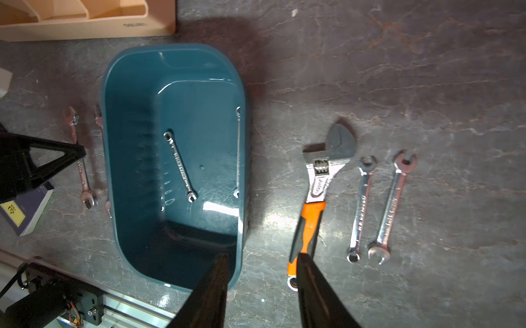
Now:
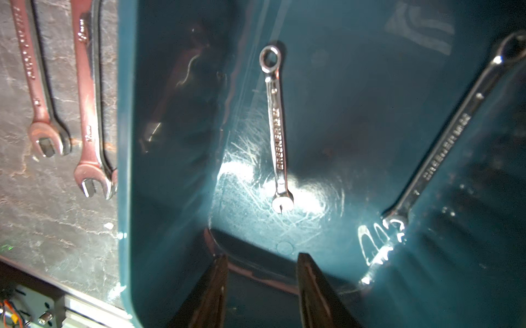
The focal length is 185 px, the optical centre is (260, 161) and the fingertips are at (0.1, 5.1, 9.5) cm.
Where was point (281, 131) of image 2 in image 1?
[180, 162]
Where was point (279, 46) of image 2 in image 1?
[170, 130]
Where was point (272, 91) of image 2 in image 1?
[171, 147]
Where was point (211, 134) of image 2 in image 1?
[153, 171]
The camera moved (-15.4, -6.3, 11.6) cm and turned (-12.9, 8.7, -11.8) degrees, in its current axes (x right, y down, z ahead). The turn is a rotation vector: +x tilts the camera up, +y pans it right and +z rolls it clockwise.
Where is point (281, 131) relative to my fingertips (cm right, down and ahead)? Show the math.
Same point in image 1: (180, 162)
Lens distortion: small
With the camera's turn undone = (180, 162) rotated by (12.9, -8.7, 11.8) degrees = (147, 96)
Shift in x = 147 - 281 = -134 px
Pixels from centre = 147 - 260 = -113 px
Depth = (focal length * move right - pixels from centre * move ahead) / shift = (185 * (-15.4) - (-113) * 11.6) / (-134) = (-2849 - (-1310.8)) / (-134) = -1538.2 / (-134) = 11.5 cm
Right of the camera ≈ 1.3 cm
Down from the camera ≈ -1.7 cm
From the fingertips = (right, down, depth) - fingertips = (1.3, -1.7, 11.5) - (0.1, 5.1, 9.5) = (1.2, -6.8, 2.0) cm
Between the fingers? no
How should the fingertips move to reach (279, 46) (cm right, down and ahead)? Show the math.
Same point in image 1: (170, 130)
Lens distortion: small
With the camera's turn undone = (170, 130) rotated by (12.9, -8.7, 11.8) degrees = (137, 55)
Shift in x = 137 - 279 = -142 px
Pixels from centre = 137 - 260 = -123 px
Depth = (focal length * move right - pixels from centre * move ahead) / shift = (185 * (-15.4) - (-123) * 11.6) / (-142) = (-2849 - (-1426.8)) / (-142) = -1422.2 / (-142) = 10.0 cm
Right of the camera ≈ 1.1 cm
Down from the camera ≈ -5.9 cm
From the fingertips = (right, down, depth) - fingertips = (1.1, -5.9, 10.0) - (0.1, 5.1, 9.5) = (1.0, -11.0, 0.5) cm
Between the fingers? no
